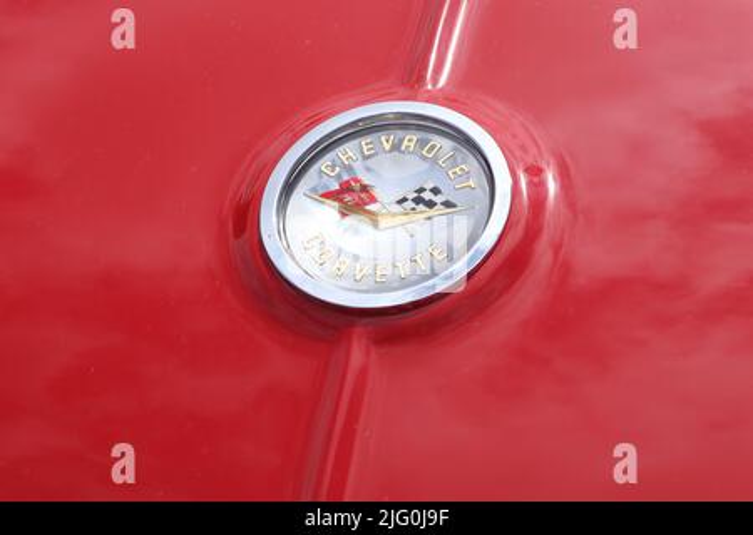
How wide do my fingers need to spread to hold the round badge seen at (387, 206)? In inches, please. 4.1
